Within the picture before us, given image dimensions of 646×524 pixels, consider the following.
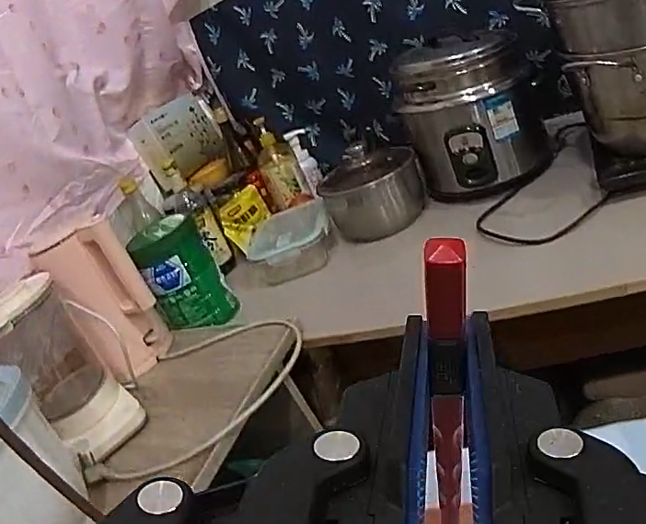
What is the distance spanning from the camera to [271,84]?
131.0cm

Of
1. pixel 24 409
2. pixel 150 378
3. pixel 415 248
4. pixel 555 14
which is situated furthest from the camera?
pixel 415 248

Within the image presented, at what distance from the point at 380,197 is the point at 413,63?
0.758 feet

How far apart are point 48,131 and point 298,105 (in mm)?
616

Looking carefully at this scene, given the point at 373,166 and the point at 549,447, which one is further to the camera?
the point at 373,166

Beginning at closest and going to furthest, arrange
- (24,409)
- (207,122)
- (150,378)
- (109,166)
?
(24,409)
(150,378)
(109,166)
(207,122)

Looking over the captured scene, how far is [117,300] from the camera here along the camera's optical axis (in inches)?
32.21

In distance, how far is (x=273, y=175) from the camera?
117.9 cm

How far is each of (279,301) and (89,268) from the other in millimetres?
317

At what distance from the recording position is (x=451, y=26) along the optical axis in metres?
1.061

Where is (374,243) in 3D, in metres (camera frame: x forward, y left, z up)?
(0.982, -0.089, 0.032)

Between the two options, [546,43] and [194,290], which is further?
[546,43]

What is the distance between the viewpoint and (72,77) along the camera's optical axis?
100.4 cm

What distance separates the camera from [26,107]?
875 millimetres

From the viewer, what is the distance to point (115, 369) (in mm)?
795

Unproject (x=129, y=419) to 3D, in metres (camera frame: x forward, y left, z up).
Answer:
(0.709, 0.262, -0.210)

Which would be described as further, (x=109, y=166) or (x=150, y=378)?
(x=109, y=166)

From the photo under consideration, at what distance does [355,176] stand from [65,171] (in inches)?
20.74

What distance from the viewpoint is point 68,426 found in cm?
69.4

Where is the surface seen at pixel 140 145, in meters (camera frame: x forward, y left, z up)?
(1.188, 0.406, 0.239)

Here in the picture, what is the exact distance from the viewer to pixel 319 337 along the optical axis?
2.612 feet

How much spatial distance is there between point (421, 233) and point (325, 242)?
189mm

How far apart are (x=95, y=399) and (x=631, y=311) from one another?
2.465 ft
